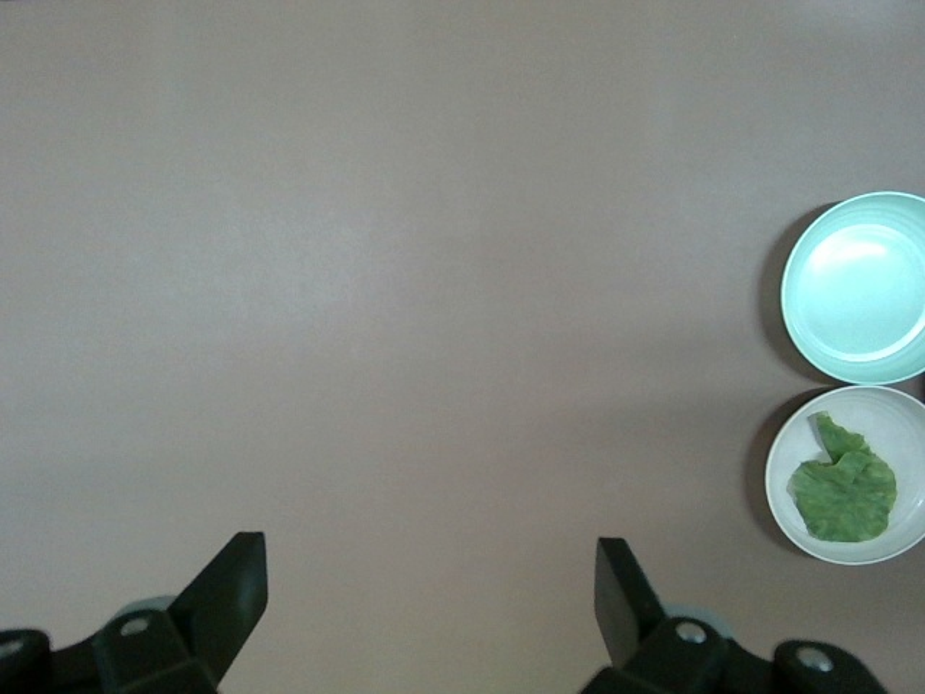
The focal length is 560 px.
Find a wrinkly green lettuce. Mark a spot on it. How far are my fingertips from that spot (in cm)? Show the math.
Where the fingertips would meet: pixel (431, 565), depth ≈ 16.4 cm
Wrinkly green lettuce: pixel (846, 495), depth ≈ 59.7 cm
Ahead = object depth - fingertip depth = 59.7 - 16.4 = 43.3 cm
Right of the fingertips ≈ 41.8 cm
Down from the fingertips ≈ 9.0 cm
Distance = √(ahead² + right² + down²) = √(43.3² + 41.8² + 9.0²) = 60.9 cm
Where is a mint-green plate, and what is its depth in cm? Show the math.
Location: (853, 288)
Edge pixels: (853, 198), (853, 382)
Size in the image = 382 - 198 = 184 px
Actual size ≈ 19.0 cm
Distance from the camera = focal length × actual size / size in the image = 560 × 19.0 / 184 = 57.8 cm
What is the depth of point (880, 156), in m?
0.581
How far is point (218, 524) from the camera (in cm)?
63.8
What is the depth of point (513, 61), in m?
0.579
